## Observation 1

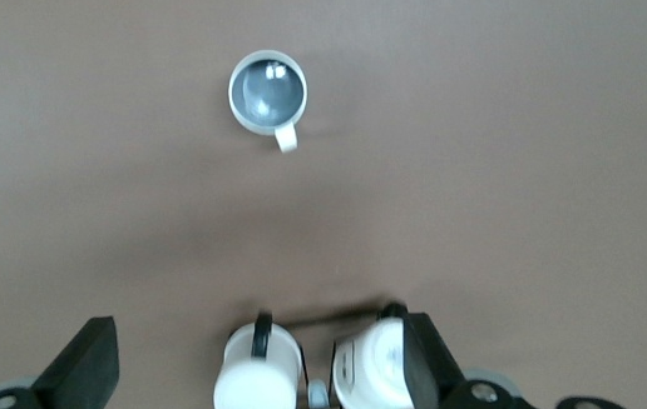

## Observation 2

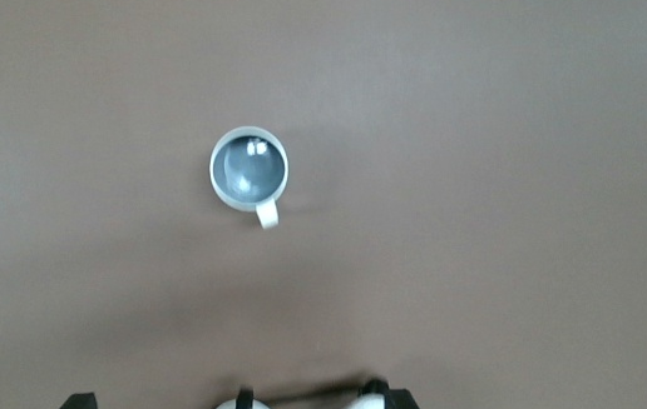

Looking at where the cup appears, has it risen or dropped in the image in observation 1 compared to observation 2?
risen
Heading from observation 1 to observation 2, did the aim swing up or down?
up
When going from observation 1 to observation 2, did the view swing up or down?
up
